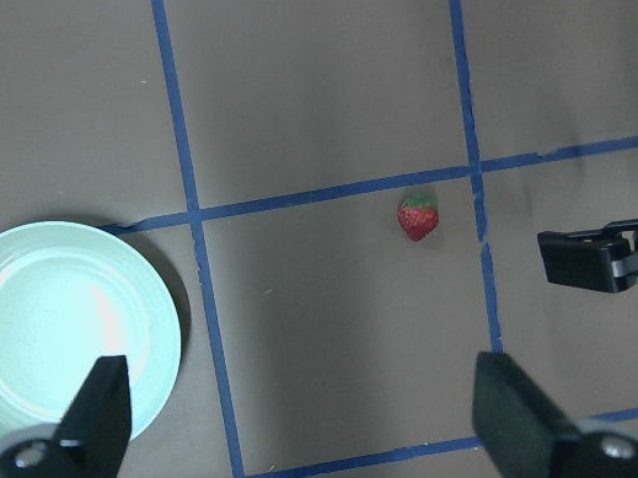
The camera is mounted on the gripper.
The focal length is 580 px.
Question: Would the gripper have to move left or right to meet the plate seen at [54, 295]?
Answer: left

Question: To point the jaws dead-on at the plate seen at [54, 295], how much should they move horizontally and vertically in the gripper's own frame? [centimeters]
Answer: 18.2 centimeters to the left / 7.6 centimeters down

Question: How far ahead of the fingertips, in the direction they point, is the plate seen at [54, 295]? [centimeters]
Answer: around 28.8 centimeters

